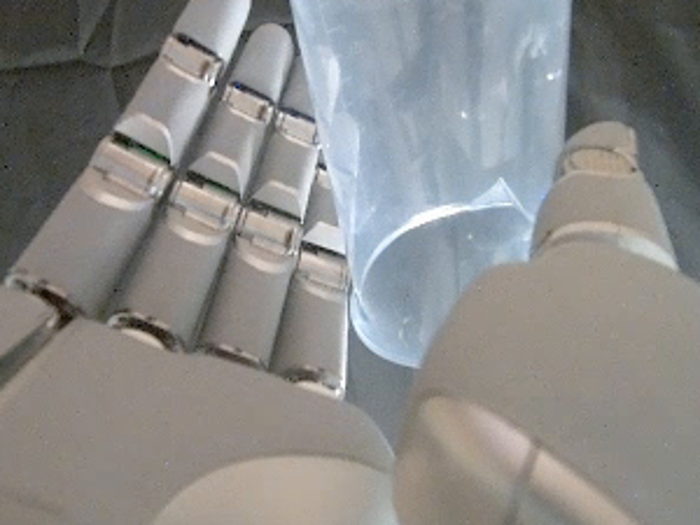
So how far is the spot at (1, 12) from the spot at (85, 131) (centimetres)? Roughly is fine.
Answer: Roughly 13 cm in a straight line.
Depth reading at the spot at (68, 59) (centimetres)? Roughly is fine.
Answer: Maybe 52 cm.
Which is the more distant of the spot at (575, 113) and the spot at (1, 12)?
Answer: The spot at (575, 113) sits farther back.
Please tell me the depth of the spot at (150, 29) as seen from the camera. (in centimetres) Roughly is fine.
Answer: That's 53 cm.
Let me know the depth of the spot at (85, 131). (in centimetres) Roughly is fine.
Answer: Looks like 54 cm.
